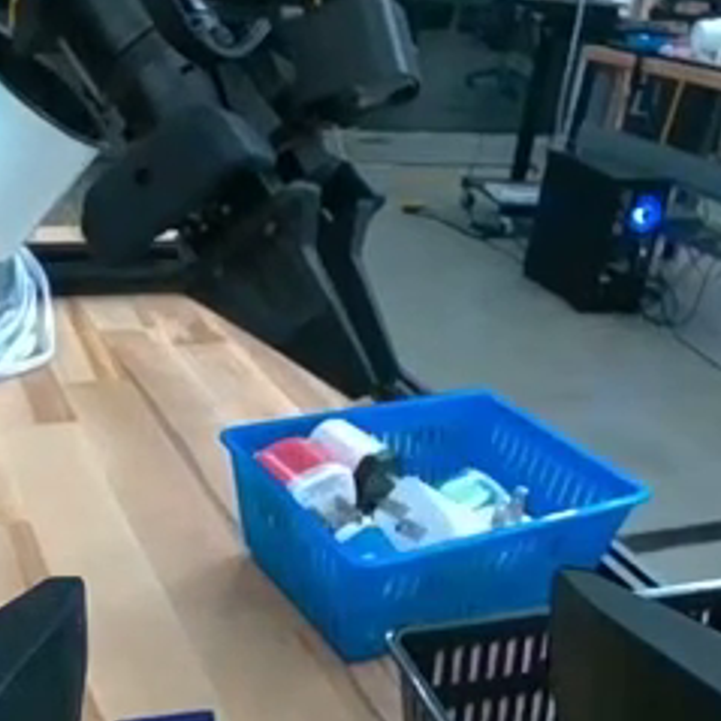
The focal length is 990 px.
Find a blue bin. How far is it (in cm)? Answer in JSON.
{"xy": [454, 432], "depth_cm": 48.7}
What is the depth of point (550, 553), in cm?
39.5
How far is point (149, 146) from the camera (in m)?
0.30
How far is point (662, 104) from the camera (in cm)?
368.7
